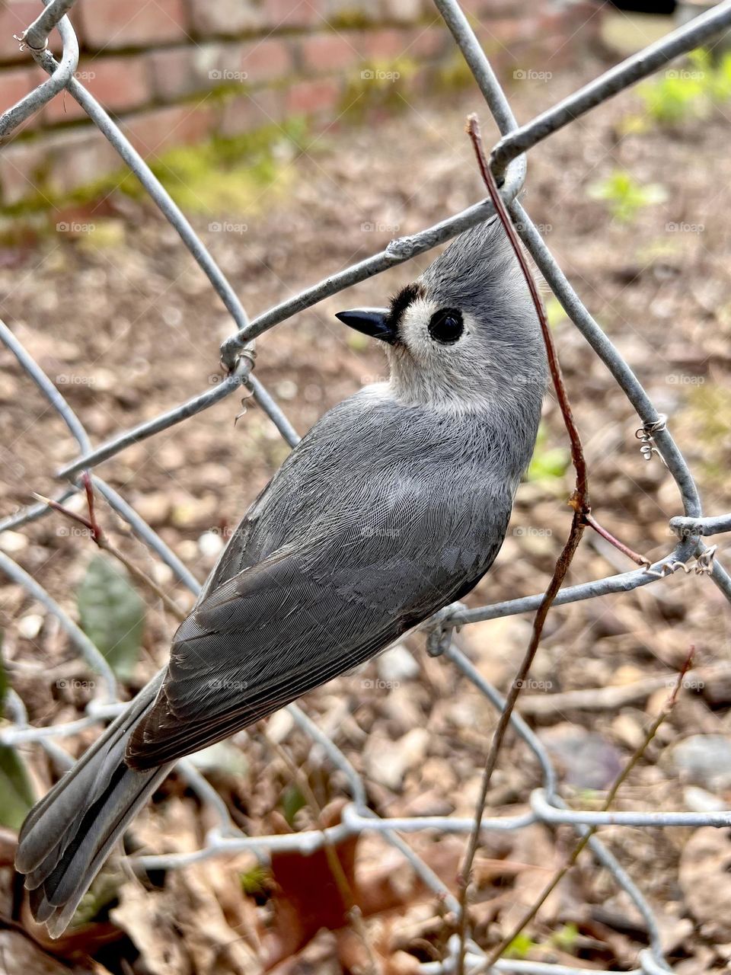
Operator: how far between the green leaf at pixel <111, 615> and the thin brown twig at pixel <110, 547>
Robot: 36 millimetres
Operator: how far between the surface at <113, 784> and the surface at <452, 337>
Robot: 105 millimetres
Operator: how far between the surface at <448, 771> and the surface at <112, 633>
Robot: 89 millimetres
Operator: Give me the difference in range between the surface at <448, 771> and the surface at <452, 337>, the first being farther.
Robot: 51 millimetres
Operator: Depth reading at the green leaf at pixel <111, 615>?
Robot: 284 millimetres
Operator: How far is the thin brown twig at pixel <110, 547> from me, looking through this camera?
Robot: 251 millimetres
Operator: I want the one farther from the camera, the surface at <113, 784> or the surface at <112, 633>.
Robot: the surface at <112, 633>
